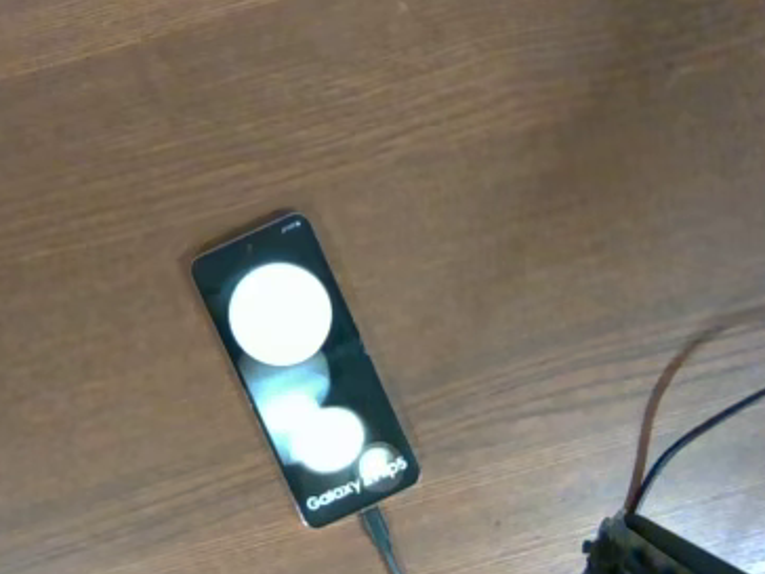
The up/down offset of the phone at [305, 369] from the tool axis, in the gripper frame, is 13 centimeters down.
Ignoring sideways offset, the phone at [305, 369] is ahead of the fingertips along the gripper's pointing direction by 25 centimeters.
